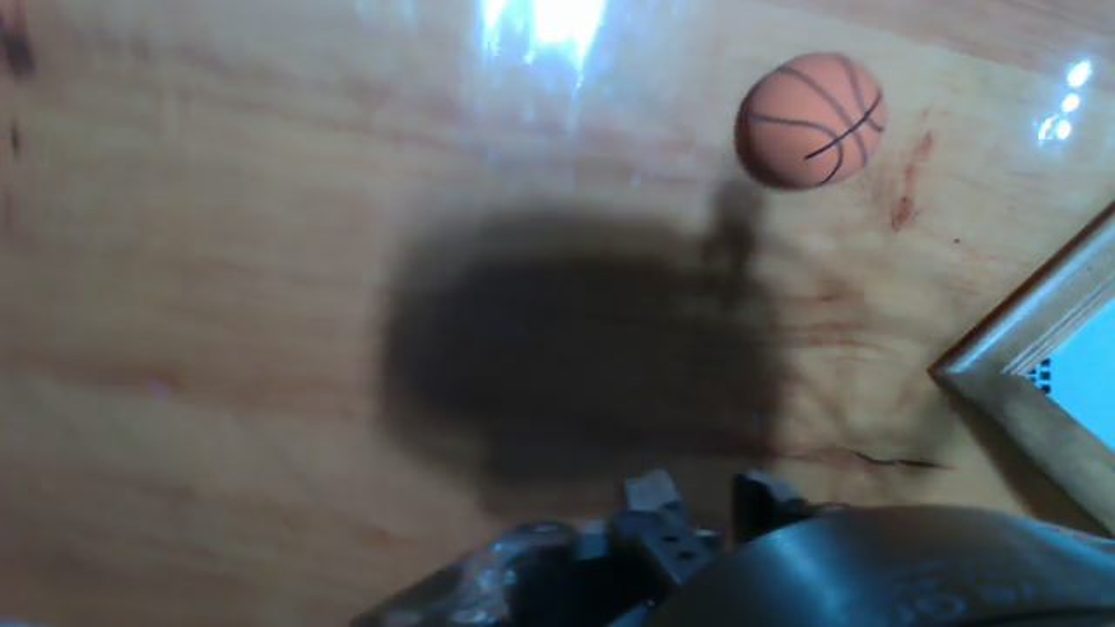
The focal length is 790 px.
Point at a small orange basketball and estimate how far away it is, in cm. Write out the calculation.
Pixel: (810, 124)
Edges: (812, 54), (812, 185)
Size in pixels = 185 − 54 = 131 px
True size ≈ 5.7 cm
Distance = focal length × true size ÷ size in pixels = 790 × 5.7 ÷ 131 = 34.4 cm
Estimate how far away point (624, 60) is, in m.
0.386
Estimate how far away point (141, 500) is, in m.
0.440
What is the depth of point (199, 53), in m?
0.377
